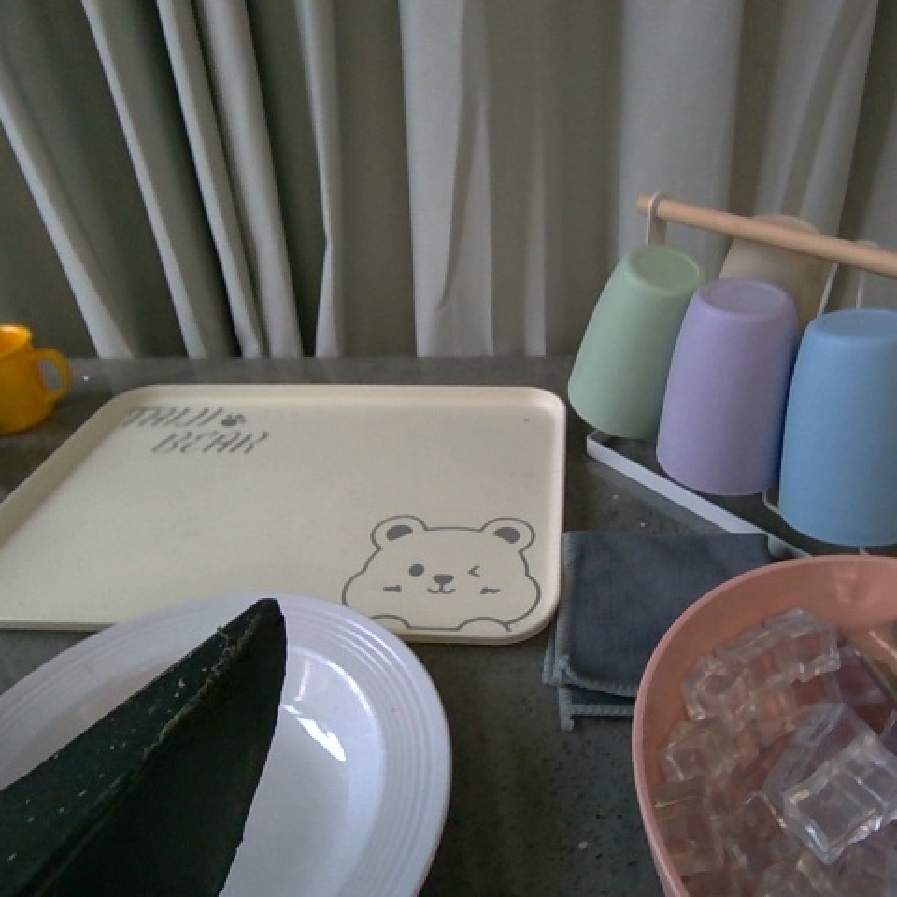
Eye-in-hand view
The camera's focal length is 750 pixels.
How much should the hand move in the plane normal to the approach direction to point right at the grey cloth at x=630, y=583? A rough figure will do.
right: 5 cm, down: 20 cm
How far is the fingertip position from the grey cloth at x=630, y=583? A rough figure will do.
~32 cm
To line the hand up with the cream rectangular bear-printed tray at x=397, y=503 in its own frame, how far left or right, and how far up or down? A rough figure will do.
left: 10 cm, down: 21 cm
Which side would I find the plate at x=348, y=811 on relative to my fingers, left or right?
left
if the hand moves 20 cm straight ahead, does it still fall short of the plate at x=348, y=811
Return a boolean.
false
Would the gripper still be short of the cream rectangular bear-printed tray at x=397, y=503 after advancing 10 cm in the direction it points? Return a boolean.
true
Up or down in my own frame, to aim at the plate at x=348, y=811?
down
